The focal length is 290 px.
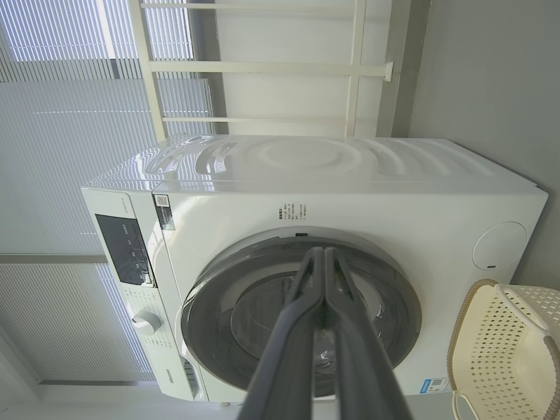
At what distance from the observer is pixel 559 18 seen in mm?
416

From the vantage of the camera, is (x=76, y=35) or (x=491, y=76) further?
(x=76, y=35)

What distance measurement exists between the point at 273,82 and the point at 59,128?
37.65 inches

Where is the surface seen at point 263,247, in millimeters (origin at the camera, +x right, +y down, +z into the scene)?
(-24, 58, 454)

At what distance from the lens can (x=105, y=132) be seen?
4.335 feet

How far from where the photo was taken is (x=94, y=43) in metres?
1.162

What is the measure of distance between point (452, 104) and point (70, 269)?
1992mm

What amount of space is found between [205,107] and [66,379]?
2286 millimetres

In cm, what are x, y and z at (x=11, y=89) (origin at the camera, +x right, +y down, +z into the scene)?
(-110.2, -49.7, 126.2)

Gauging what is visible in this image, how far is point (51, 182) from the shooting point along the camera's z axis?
1.451 m

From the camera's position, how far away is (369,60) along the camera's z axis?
109.7cm

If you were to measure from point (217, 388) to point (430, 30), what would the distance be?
4.124 feet

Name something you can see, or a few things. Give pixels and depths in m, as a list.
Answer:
- control panel [122,248]: 0.541 m

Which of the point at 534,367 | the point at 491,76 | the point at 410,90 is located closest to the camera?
the point at 534,367

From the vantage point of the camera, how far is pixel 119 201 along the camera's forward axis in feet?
1.607

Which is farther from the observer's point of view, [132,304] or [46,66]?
[46,66]

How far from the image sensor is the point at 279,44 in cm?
109.1

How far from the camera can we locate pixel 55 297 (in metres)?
1.809
